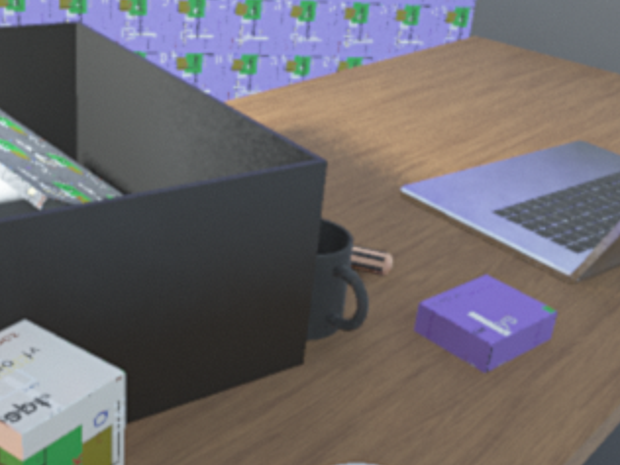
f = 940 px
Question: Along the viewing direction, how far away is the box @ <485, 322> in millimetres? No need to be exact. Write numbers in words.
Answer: seven hundred fifty-seven millimetres

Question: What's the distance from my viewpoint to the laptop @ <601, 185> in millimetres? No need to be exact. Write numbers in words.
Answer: one thousand one hundred seven millimetres

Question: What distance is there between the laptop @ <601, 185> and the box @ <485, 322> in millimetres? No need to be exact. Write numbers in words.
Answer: four hundred twenty-four millimetres

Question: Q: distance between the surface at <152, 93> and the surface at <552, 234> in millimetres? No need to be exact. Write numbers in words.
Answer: four hundred thirty-one millimetres

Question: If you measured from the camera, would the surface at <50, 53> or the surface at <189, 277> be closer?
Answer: the surface at <189, 277>

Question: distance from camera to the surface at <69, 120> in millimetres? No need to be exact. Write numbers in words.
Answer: nine hundred sixty millimetres

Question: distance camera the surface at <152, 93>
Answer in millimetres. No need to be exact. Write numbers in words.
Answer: eight hundred twenty-six millimetres

